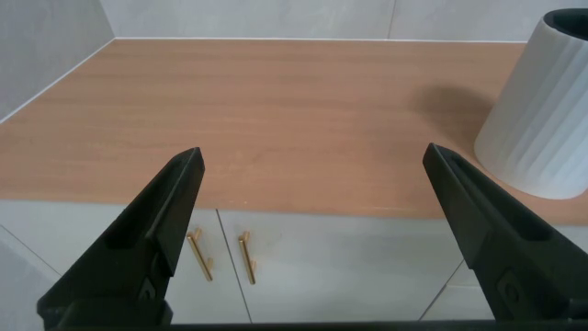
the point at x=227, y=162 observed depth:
45 centimeters
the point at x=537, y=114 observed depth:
34 centimeters
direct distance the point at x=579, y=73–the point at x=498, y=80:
38 centimeters
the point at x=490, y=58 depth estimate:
71 centimeters
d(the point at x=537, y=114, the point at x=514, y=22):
59 centimeters
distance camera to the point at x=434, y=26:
76 centimeters
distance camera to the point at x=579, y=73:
29 centimeters
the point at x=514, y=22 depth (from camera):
75 centimeters
